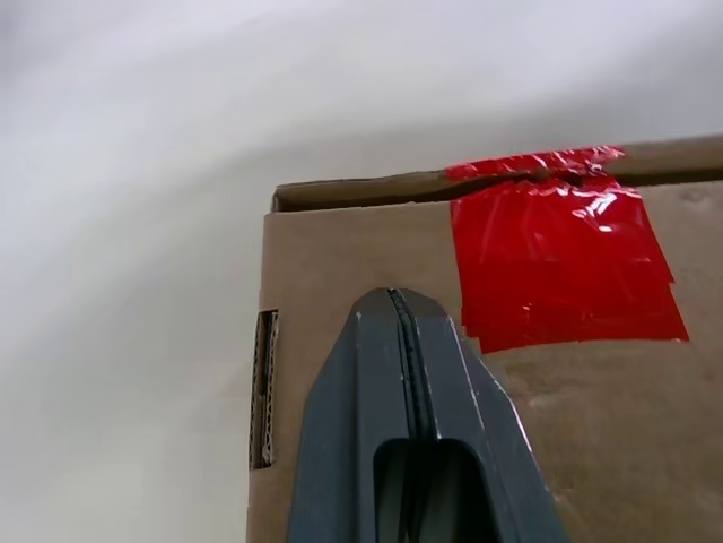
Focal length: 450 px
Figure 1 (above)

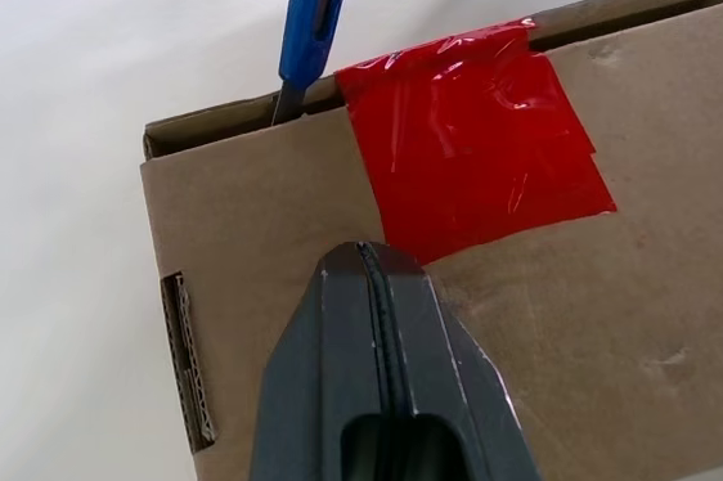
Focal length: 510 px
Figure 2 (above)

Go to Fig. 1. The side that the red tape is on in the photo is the right.
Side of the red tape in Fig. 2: right.
